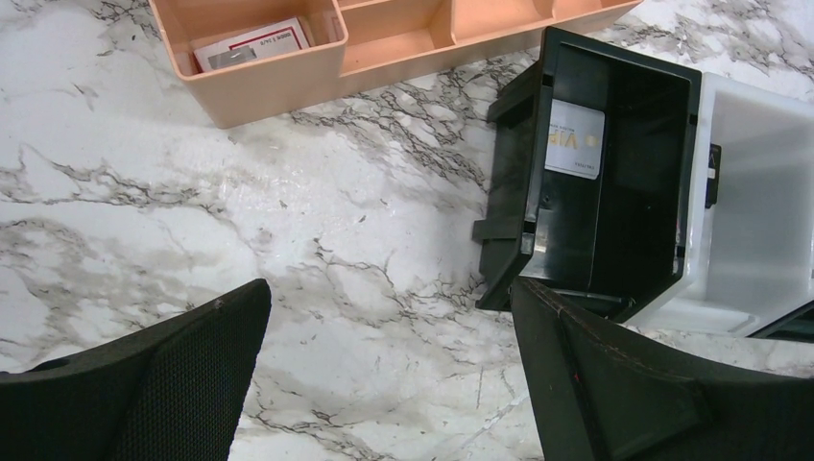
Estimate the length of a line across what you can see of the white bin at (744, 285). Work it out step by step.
True span ≈ 18.4 cm
Edges: (714, 333), (786, 98)
Span in pixels = √((786 - 714)² + (333 - 98)²) = 246 px
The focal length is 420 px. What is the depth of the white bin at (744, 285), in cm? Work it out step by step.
Depth = focal length × true span / span in pixels = 420 × 18.4 / 246 = 31.4 cm
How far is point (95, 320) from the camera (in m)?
0.258
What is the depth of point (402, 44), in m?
0.299
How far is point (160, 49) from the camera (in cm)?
26.9
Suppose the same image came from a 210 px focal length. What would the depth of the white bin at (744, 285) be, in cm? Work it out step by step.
Depth = focal length × true span / span in pixels = 210 × 18.4 / 246 = 15.7 cm
